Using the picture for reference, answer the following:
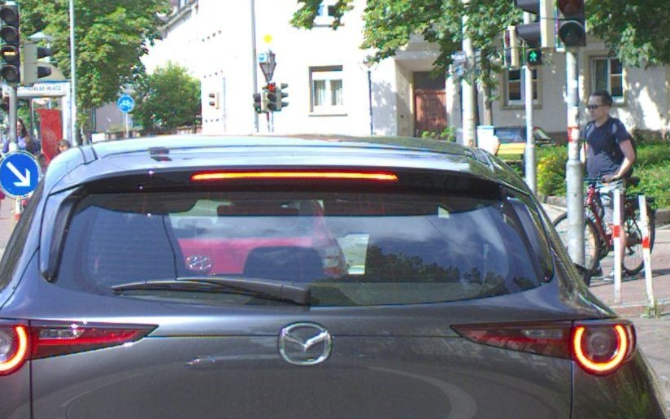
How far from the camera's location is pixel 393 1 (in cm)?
7489

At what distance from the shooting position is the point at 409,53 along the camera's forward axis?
246 ft

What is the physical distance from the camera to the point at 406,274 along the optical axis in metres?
6.65

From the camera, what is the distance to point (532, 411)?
6.09m
